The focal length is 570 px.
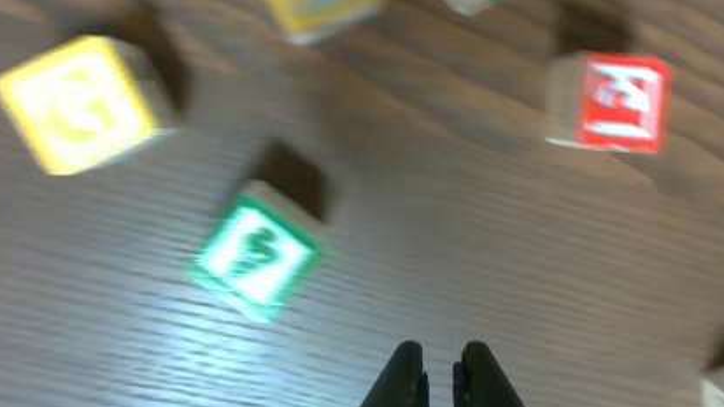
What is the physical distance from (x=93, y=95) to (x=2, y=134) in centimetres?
5.1

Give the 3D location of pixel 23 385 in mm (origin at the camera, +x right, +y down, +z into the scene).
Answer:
(-111, 60, 208)

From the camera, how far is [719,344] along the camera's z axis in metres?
0.222

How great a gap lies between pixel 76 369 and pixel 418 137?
140 mm

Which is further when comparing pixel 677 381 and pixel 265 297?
pixel 677 381

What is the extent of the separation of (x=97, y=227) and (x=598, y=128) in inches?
6.59

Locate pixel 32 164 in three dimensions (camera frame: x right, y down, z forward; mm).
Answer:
(-105, -13, 196)

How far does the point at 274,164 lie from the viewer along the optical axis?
200 mm

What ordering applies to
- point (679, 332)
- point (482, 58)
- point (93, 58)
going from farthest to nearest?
point (679, 332), point (482, 58), point (93, 58)

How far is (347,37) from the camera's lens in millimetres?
195

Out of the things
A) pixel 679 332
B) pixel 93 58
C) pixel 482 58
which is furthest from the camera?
pixel 679 332

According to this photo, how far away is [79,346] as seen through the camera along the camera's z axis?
0.679ft

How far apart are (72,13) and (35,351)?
0.112 metres

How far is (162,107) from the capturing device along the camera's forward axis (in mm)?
186

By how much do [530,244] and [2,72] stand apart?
0.608 feet

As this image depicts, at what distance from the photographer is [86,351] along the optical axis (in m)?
0.207

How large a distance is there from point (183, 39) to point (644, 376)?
0.215m

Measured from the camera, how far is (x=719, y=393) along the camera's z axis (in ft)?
0.700

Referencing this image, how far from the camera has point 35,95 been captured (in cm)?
16.4

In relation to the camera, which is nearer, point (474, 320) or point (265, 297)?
point (265, 297)

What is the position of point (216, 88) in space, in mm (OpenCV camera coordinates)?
(-48, -38, 196)

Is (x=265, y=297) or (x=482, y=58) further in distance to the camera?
(x=482, y=58)

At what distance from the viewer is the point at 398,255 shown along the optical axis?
20.8cm
